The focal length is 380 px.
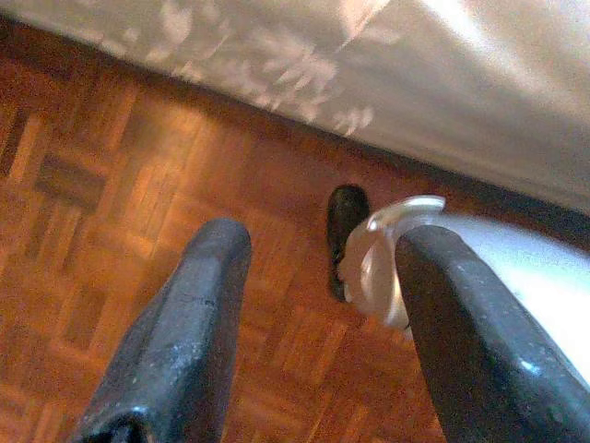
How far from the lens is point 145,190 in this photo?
680 mm

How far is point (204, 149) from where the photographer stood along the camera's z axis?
2.185ft

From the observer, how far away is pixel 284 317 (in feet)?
2.25

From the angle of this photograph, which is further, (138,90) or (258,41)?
(138,90)

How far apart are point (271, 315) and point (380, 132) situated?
43.0 cm

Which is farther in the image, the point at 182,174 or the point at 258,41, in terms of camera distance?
the point at 182,174

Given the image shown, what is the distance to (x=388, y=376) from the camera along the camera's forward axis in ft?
2.23

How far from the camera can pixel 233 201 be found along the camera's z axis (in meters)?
0.67

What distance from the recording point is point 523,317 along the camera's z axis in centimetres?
6.2

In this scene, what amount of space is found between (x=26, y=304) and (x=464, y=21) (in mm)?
846

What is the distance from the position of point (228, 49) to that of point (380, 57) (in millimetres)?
137

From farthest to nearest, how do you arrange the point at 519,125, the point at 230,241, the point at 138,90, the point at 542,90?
the point at 138,90 → the point at 519,125 → the point at 542,90 → the point at 230,241

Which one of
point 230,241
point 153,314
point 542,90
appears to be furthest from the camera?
point 542,90

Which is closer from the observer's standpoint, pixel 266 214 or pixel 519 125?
pixel 519 125

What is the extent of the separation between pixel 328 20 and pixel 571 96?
16.4cm

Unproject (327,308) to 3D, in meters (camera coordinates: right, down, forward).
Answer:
(0.064, 0.160, 0.680)

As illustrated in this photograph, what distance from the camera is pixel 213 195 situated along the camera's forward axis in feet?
2.21

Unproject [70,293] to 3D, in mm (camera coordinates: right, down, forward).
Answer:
(-425, 137, 708)

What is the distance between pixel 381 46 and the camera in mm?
249

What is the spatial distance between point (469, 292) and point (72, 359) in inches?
33.02

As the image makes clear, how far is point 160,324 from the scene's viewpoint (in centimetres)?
6.0

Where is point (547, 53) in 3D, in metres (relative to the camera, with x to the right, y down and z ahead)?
(0.154, -0.101, 0.220)

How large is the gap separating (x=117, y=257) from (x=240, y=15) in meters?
0.56
